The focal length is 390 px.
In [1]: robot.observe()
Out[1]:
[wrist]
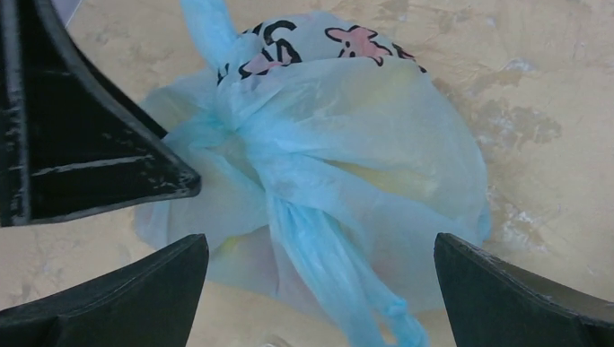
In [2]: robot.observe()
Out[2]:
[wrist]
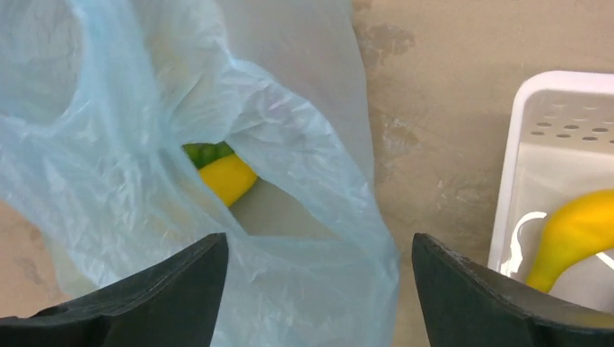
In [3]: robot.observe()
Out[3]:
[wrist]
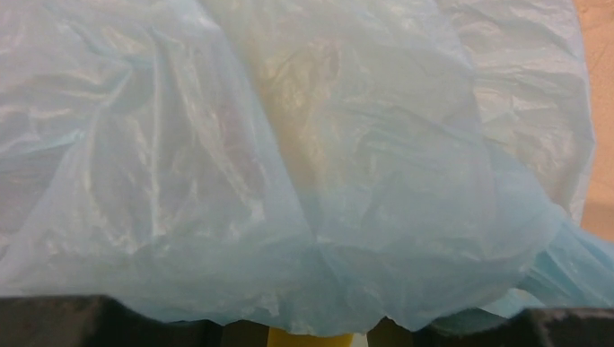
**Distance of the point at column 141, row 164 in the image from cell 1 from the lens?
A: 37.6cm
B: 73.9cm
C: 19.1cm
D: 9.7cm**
C

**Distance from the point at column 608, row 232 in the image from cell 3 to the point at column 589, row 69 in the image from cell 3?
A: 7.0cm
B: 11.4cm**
B

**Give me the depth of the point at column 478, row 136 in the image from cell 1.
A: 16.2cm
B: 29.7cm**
B

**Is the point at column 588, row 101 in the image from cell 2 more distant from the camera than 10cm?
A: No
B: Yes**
B

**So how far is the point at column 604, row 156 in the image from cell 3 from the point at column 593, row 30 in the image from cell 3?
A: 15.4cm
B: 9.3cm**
B

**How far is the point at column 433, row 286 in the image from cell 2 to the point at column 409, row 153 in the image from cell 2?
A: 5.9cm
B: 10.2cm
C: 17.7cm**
C

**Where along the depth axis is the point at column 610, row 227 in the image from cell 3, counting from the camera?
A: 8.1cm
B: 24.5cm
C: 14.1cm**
B

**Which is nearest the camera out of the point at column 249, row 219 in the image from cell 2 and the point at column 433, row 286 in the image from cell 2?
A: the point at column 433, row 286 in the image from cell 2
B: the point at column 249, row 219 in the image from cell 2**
A

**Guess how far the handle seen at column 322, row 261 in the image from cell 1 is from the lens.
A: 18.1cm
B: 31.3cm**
A

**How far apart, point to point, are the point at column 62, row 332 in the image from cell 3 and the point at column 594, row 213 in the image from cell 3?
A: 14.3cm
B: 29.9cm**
B

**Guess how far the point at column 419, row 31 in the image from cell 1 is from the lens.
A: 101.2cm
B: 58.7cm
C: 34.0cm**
C

